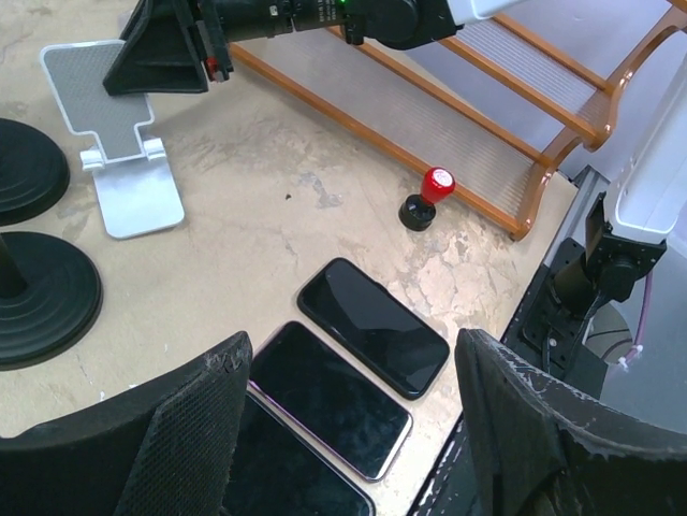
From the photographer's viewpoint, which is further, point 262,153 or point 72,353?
point 262,153

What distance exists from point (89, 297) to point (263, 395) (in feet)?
0.514

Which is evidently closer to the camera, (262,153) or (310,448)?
(310,448)

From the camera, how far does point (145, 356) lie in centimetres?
38.0

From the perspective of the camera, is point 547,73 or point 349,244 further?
point 547,73

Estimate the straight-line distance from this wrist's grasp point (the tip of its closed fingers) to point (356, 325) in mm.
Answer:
298

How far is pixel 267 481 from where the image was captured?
0.346 m

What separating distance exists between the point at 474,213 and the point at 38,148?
0.472 m

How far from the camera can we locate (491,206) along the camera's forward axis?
0.579 meters

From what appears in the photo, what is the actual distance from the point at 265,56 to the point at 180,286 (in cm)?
36.2

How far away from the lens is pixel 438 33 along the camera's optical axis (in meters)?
0.332

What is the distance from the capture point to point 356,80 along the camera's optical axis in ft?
2.171

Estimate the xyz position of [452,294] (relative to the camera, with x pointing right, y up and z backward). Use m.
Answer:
(0.123, -0.040, -0.509)

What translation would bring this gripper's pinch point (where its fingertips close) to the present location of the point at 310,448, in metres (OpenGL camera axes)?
(-0.032, -0.124, -0.219)

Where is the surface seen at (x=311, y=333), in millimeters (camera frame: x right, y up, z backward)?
(-28, -69, -424)

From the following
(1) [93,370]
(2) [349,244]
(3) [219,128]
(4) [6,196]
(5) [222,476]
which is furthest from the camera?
(3) [219,128]

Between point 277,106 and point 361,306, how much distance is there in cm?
28.6

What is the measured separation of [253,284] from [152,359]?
10.8 cm

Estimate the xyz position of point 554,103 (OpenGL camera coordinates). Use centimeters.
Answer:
(23.7, 17.3, -49.6)

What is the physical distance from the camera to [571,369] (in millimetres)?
488

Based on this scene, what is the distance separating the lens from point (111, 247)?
1.381ft

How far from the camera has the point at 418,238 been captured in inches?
21.19

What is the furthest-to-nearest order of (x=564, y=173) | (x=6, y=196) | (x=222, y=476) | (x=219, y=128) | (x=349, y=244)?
1. (x=564, y=173)
2. (x=219, y=128)
3. (x=349, y=244)
4. (x=6, y=196)
5. (x=222, y=476)

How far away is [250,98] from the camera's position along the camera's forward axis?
0.577 m

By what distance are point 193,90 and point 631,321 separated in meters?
0.569

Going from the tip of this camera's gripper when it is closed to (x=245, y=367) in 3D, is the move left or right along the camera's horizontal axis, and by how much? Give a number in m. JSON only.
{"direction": "left", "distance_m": 0.036}

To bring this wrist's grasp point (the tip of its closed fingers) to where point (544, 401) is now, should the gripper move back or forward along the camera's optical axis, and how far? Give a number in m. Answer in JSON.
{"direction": "back", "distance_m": 0.061}
